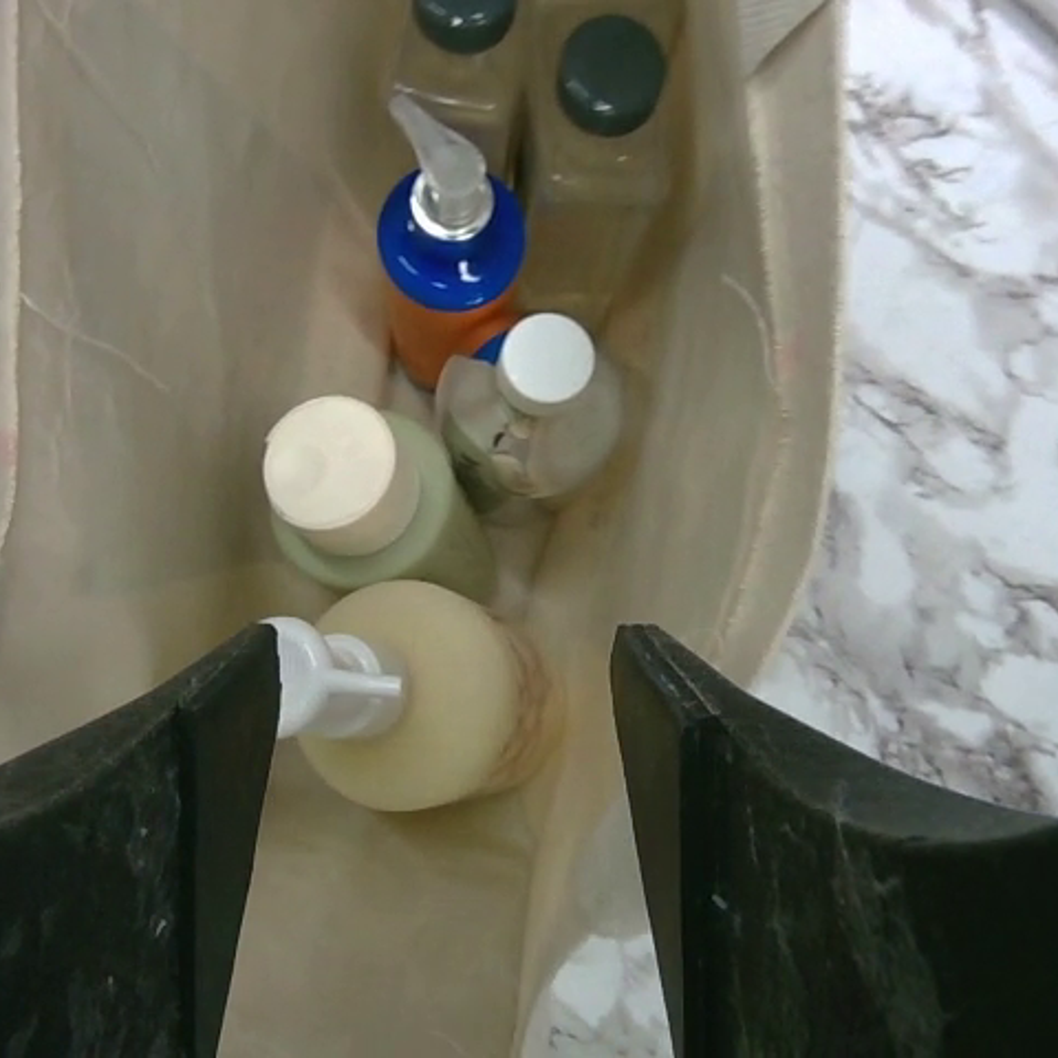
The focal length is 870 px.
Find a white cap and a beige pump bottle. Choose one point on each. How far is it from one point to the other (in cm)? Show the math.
White cap: at (338, 474), depth ≈ 28.9 cm
Beige pump bottle: at (417, 699), depth ≈ 29.3 cm
Difference in the image plane ≈ 8.0 cm
Depth difference = 29.3 − 28.9 = 0.4 cm
Distance = √(difference in the image plane² + depth difference²) = √(8.0² + 0.4²) = 8.0 cm
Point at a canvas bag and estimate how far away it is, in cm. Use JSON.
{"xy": [142, 186], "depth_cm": 25.3}
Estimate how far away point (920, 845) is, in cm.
4.9
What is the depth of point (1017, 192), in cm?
47.7
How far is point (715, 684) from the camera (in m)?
0.112
